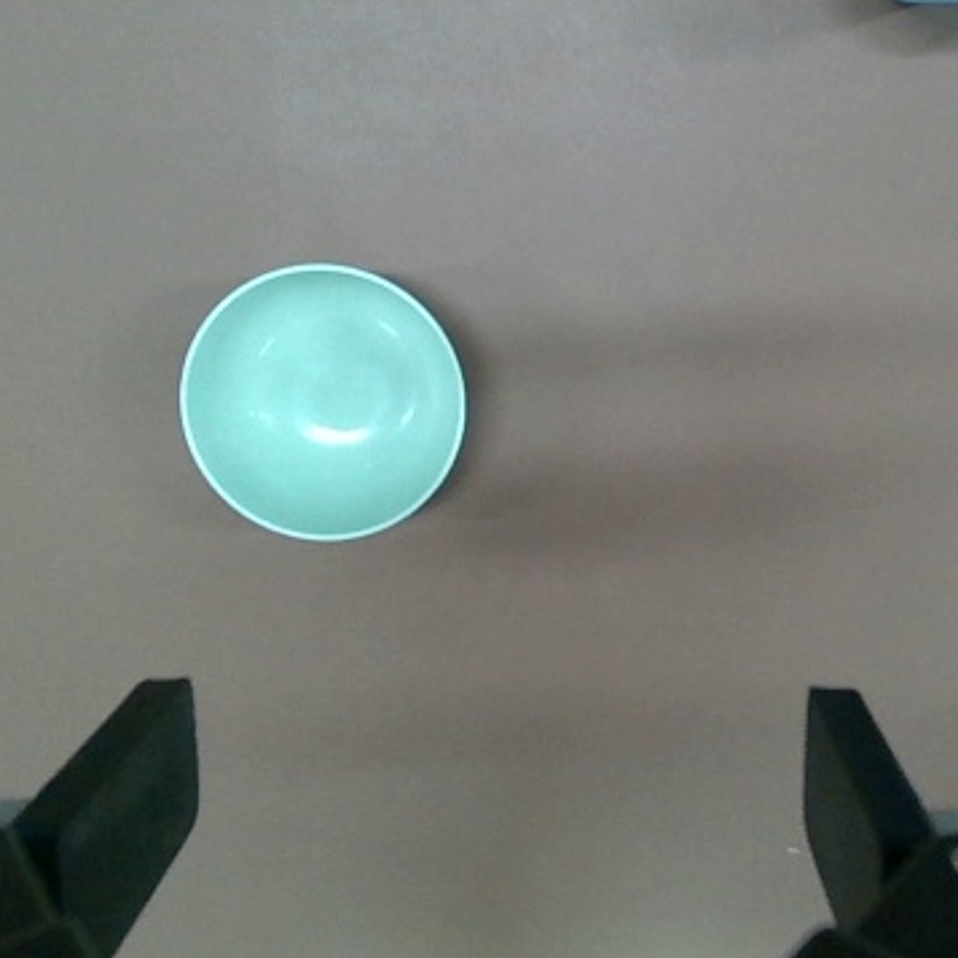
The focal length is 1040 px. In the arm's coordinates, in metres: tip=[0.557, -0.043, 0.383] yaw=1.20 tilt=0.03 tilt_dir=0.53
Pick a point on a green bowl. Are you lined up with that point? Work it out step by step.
Green bowl: pixel (323, 382)
Where the gripper would land: (535, 348)
Offset right in the image ≈ -0.109 m
Offset up in the image ≈ -0.015 m
Image right, in the arm's axes = (cos(yaw), sin(yaw)) = (cos(1.20), sin(1.20)) = (0.362, 0.932)
Image up, in the arm's axes = (-sin(yaw), cos(yaw)) = (-0.932, 0.362)
Move = offset right × image right + offset up × image up = -0.109 × (0.362, 0.932) + (-0.015) × (-0.932, 0.362) = (-0.025, -0.107) m
Goal = tip + move = (0.557, -0.043) + (-0.025, -0.107) = (0.532, -0.150) m
Distance to move = √((-0.025)² + (-0.107)²) = 0.110 m
Lined up (within 0.02 m)? 0.110 ≥ 0.02, so no
